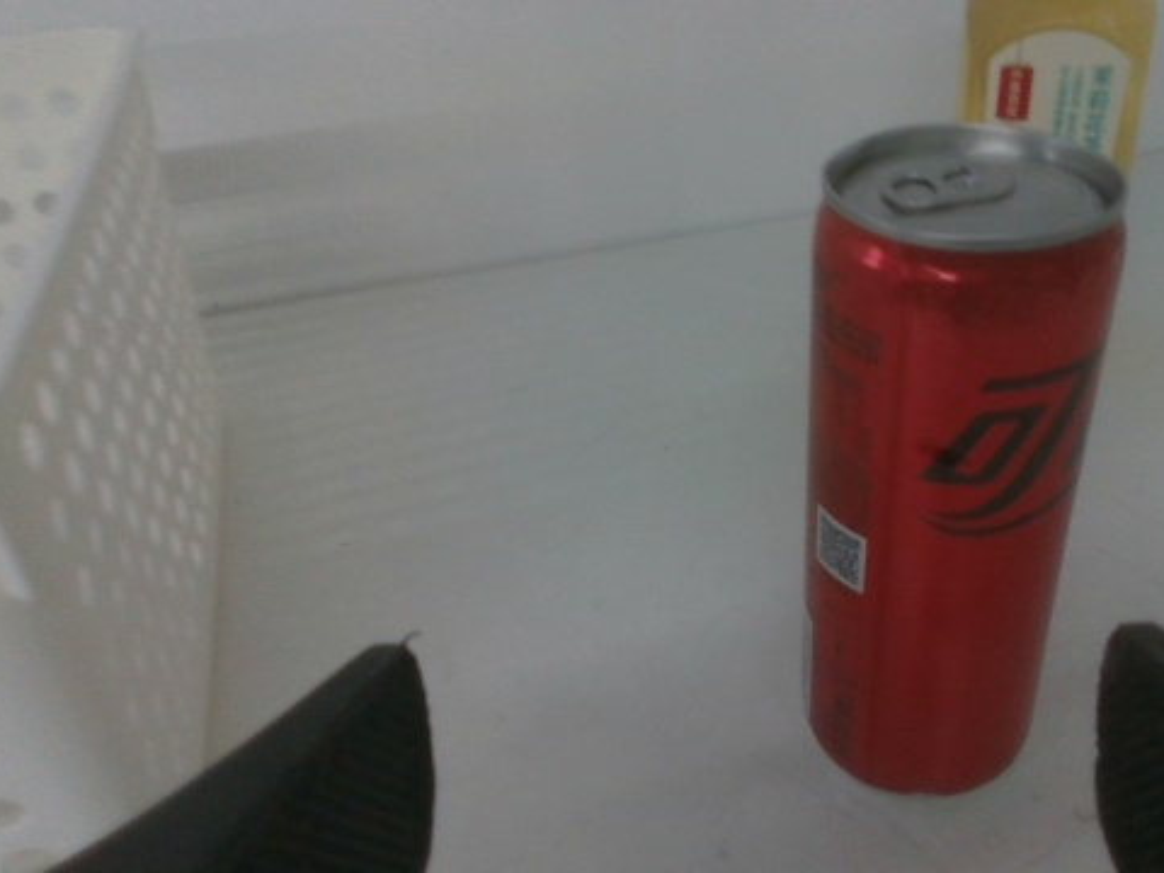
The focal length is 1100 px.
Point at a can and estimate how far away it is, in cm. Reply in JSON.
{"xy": [961, 461], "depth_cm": 19.7}
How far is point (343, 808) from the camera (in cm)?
9.5
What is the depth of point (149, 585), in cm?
24.9
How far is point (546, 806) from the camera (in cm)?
27.1
